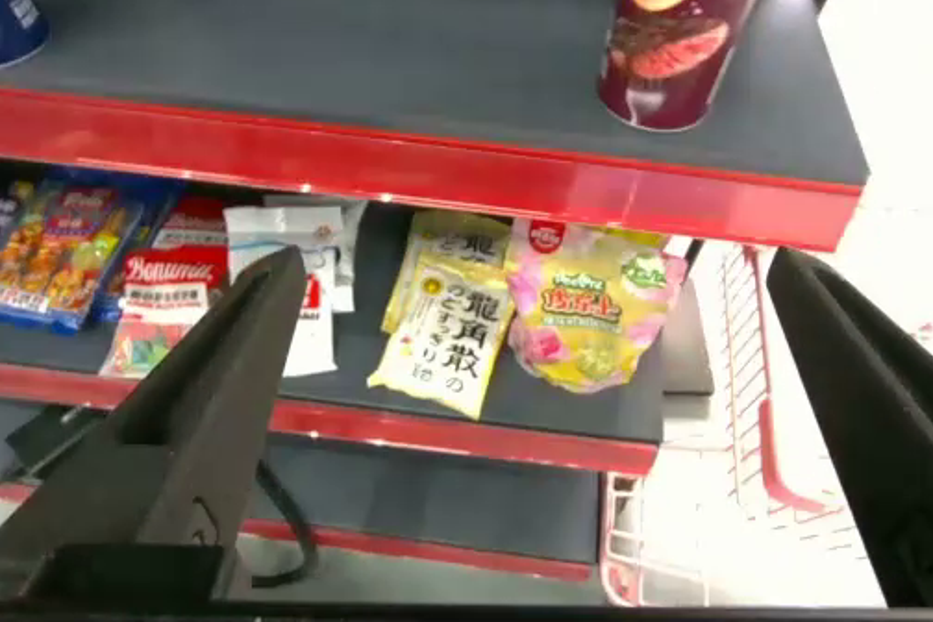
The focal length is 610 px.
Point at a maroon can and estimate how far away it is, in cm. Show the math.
Pixel: (674, 37)
Opposite edges: (613, 24), (733, 47)
Span in pixels = sqrt((733 - 613)^2 + (47 - 24)^2) = 122 px
True span ≈ 5.9 cm
Distance from the camera = focal length * true span / span in pixels = 610 * 5.9 / 122 = 29.5 cm
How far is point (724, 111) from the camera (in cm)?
34.0
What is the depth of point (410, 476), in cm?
101.9
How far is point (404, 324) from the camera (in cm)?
70.3
